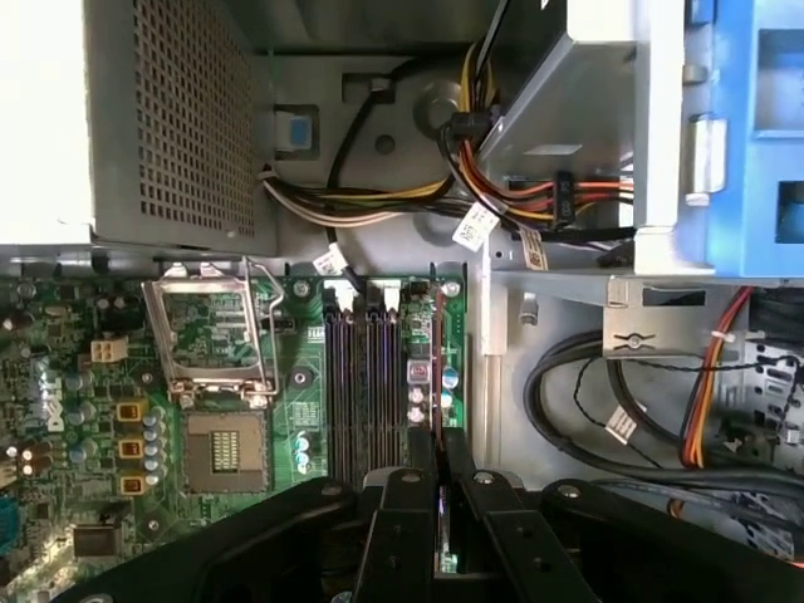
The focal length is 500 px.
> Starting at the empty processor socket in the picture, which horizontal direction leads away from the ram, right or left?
left
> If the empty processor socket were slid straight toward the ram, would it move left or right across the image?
right
